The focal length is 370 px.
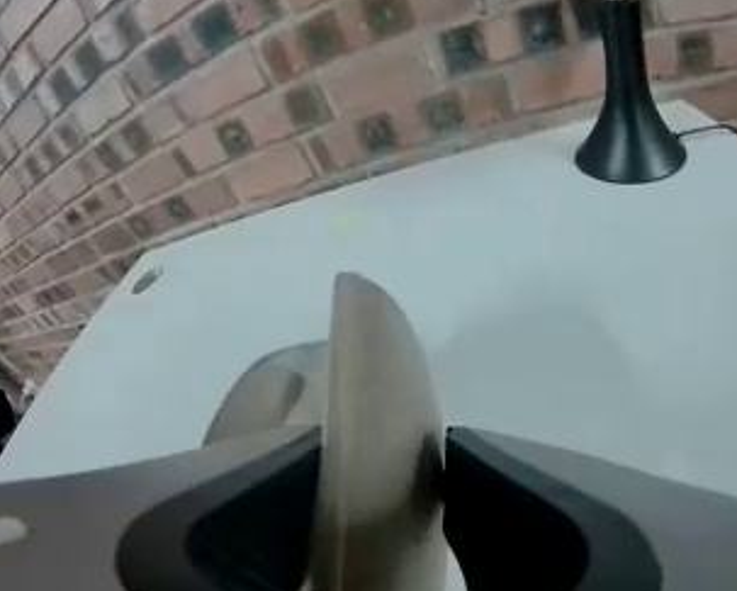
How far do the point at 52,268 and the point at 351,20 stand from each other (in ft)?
2.677

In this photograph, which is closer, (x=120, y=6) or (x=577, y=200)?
(x=577, y=200)

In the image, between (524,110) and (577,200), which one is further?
(524,110)

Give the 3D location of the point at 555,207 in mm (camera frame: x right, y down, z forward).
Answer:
(150, -68, 267)

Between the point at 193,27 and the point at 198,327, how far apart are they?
0.326 m

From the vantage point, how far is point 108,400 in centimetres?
32.9

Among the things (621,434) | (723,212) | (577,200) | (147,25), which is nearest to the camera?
(621,434)

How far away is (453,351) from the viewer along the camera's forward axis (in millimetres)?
223

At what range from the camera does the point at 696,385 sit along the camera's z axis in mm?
142

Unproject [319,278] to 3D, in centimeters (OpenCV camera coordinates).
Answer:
(-4.4, -1.5, 33.0)

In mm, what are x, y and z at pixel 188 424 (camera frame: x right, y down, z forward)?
(-139, 101, 268)

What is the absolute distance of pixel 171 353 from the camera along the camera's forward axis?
1.120 ft

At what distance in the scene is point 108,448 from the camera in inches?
11.09

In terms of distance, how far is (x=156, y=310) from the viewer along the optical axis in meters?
0.415

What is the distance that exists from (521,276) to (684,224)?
0.407 feet

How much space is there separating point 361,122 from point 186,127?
23.0 centimetres

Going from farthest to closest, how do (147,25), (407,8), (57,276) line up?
(57,276)
(147,25)
(407,8)

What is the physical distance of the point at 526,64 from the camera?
12.15 inches

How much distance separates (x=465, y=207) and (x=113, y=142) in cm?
49.3

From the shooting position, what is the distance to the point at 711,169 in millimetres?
216

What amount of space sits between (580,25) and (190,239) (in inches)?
22.54

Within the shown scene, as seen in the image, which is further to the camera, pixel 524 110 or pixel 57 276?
pixel 57 276

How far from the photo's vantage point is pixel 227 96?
0.381 metres
